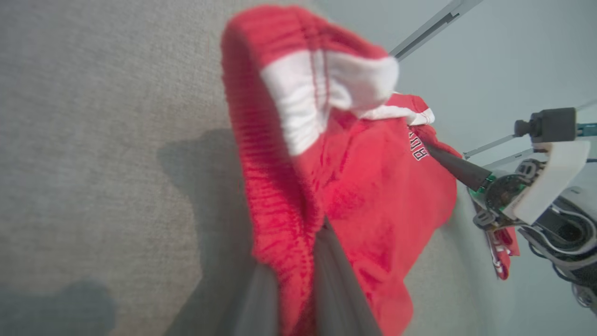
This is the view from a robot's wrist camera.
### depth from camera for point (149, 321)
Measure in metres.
Roughly 0.075 m.

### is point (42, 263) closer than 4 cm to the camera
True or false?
false

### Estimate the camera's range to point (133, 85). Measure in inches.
About 3.8 in.

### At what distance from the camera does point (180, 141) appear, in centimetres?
Roughly 10.2 cm from the viewpoint.

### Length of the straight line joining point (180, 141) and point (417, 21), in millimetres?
approx 796 mm

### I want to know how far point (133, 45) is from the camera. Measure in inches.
Approximately 4.0 in.

